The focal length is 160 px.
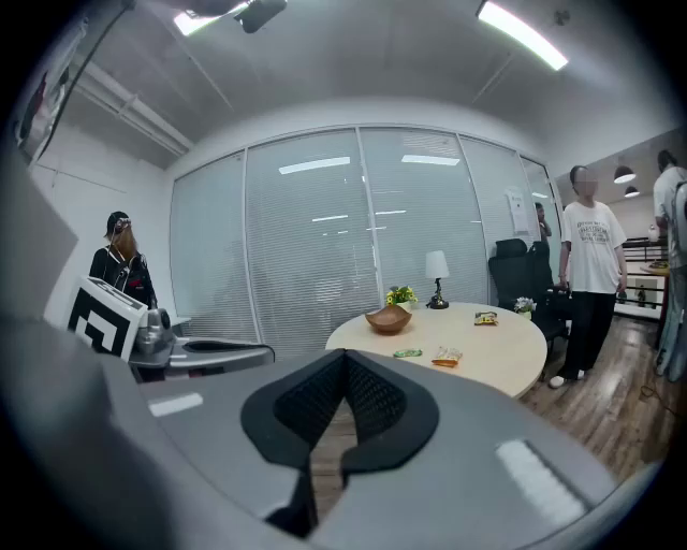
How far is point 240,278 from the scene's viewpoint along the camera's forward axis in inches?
50.08

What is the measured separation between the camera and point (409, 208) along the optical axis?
49.18 inches

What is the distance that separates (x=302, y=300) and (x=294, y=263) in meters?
0.304

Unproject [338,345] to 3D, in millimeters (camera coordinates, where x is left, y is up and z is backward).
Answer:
(33, -332, -690)

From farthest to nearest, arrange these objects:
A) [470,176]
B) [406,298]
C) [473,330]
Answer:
1. [470,176]
2. [406,298]
3. [473,330]

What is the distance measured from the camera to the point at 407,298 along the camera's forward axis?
0.993 m

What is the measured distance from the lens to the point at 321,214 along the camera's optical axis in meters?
1.270

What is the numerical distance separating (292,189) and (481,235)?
176.8cm

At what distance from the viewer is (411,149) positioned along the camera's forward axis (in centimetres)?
123.8

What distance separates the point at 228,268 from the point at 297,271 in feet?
2.206

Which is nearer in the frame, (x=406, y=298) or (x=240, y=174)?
(x=406, y=298)

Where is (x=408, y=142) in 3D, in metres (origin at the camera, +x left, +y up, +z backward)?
(-0.589, 1.222, -1.238)

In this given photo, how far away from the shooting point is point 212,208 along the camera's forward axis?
1.264 meters

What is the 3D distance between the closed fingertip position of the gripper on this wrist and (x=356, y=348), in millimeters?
595

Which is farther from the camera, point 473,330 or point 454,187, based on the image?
point 454,187

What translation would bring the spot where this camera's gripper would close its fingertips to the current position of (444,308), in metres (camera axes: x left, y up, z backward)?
(-0.644, -0.188, -0.832)

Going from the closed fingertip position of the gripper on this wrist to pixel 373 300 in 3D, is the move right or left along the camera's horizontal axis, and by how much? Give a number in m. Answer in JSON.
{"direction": "right", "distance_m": 0.224}

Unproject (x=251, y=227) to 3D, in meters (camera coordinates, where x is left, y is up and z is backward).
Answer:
(0.823, 0.388, -1.274)

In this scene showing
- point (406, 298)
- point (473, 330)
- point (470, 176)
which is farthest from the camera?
point (470, 176)

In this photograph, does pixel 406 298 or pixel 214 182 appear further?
pixel 214 182

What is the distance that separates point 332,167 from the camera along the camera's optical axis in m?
1.258

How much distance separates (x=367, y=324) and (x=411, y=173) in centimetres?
129.9

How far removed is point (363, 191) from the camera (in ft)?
4.130

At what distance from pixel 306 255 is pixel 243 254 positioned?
22.70 inches

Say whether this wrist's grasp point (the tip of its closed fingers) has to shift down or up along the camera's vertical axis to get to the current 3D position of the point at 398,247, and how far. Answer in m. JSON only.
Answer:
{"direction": "up", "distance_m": 0.246}

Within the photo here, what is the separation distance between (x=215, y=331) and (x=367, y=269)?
158.0 cm

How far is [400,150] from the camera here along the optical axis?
4.066 feet
